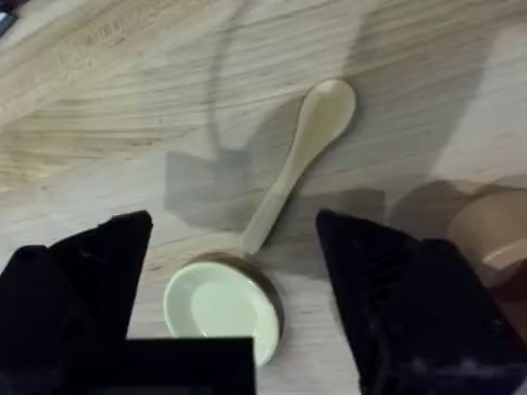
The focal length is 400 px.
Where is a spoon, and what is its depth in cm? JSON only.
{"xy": [328, 108], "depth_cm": 20.5}
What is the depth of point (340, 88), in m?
0.20
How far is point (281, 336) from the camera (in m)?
0.25
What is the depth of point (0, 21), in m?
0.26
